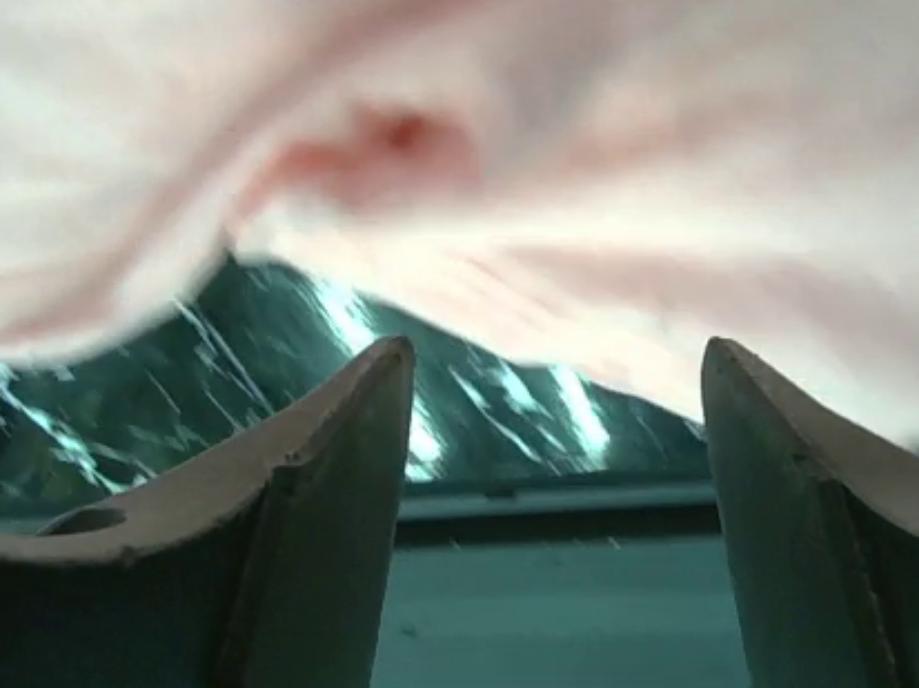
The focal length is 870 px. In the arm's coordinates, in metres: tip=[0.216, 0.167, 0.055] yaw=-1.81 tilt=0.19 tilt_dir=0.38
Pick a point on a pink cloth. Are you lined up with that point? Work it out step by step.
Pink cloth: pixel (608, 36)
Where the gripper would land: (582, 180)
Gap right in the image ≈ 0.005 m
Gap up in the image ≈ 0.034 m
Image right, in the arm's axes = (cos(yaw), sin(yaw)) = (cos(-1.81), sin(-1.81)) = (-0.237, -0.972)
Image up, in the arm's axes = (-sin(yaw), cos(yaw)) = (0.972, -0.237)
Move = gap right × image right + gap up × image up = 0.005 × (-0.237, -0.972) + 0.034 × (0.972, -0.237) = (0.032, -0.013) m
Target = tip + move = (0.216, 0.167) + (0.032, -0.013) = (0.248, 0.154) m
Distance to move = √(0.032² + (-0.013)²) = 0.035 m
Lined up (within 0.02 m)? 0.035 ≥ 0.02, so no
